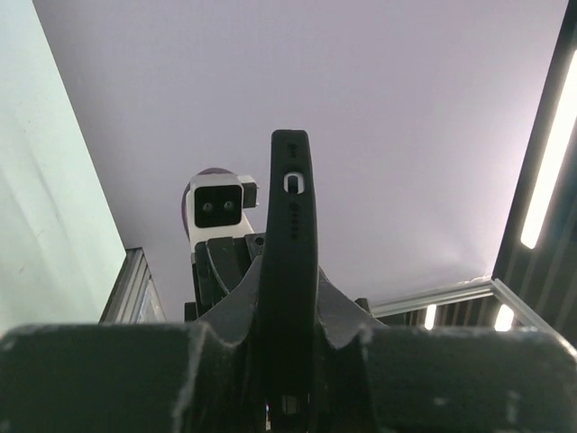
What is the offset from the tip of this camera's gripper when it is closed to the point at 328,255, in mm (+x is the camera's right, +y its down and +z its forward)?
(95, 74, 742)

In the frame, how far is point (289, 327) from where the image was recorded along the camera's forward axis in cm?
8.0

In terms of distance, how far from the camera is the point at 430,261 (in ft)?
3.18

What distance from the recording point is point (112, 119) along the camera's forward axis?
634 mm

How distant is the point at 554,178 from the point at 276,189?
2581mm

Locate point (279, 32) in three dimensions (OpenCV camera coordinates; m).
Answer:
(-0.021, -0.332, 0.620)

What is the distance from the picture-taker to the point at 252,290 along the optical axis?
10.0 centimetres

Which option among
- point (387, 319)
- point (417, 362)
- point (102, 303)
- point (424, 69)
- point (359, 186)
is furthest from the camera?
point (387, 319)

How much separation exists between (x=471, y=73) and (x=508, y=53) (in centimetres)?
8.6

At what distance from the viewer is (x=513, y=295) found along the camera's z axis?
0.97 m

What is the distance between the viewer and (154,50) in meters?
0.59

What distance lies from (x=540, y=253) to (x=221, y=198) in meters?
2.62

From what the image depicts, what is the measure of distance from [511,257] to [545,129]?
0.93 m

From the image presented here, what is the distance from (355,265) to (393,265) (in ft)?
0.36

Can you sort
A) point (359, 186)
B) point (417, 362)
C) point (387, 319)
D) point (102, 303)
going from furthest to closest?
point (387, 319) > point (359, 186) > point (102, 303) > point (417, 362)

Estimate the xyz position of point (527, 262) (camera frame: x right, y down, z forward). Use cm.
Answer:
(162.2, 29.3, 239.5)

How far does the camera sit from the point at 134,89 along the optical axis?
618mm

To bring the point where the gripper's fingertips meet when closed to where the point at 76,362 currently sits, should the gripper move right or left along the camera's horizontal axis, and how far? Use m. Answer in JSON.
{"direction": "left", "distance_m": 0.018}

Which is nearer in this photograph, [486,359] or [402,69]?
[486,359]

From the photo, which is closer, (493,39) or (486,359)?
(486,359)

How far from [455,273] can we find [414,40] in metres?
0.66

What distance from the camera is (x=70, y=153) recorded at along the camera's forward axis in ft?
1.71

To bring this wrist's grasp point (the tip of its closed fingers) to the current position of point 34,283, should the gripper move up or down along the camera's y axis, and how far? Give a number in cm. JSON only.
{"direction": "down", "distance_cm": 5.4}

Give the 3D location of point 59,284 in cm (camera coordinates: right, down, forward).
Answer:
(-29.1, 8.2, 43.6)

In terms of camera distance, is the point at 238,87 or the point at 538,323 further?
the point at 538,323

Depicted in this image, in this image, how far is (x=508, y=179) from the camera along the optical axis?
0.89 m

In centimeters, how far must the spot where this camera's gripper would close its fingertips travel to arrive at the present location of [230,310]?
6.5
